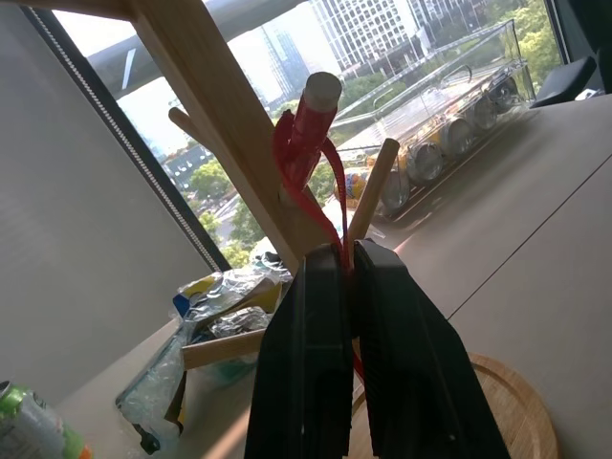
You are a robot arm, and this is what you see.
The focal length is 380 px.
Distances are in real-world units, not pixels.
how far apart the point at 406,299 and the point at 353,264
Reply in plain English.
In the real scene, the point at 406,299 and the point at 353,264 are separated by 21 mm, point to point.
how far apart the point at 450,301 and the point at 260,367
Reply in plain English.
In the real scene, the point at 450,301 and the point at 260,367 are separated by 261 mm, point to point.
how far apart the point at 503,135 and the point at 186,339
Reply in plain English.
In the real scene, the point at 503,135 and the point at 186,339 are separated by 489 mm, point to point.
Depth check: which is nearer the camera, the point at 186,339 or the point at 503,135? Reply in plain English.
Weighing the point at 186,339 against the point at 503,135 for camera distance, the nearer is the point at 186,339.
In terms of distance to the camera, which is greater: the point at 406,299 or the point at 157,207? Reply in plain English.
In terms of distance to the camera, between the point at 406,299 and the point at 157,207 the larger belongs to the point at 157,207.
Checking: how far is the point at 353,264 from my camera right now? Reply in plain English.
From the lens, the point at 353,264 is about 90 mm away.
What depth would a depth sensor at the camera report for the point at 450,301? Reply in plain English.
Measured from the camera, the point at 450,301 is 294 mm away.
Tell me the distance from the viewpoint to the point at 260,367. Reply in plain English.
The point at 260,367 sits 64 mm from the camera.
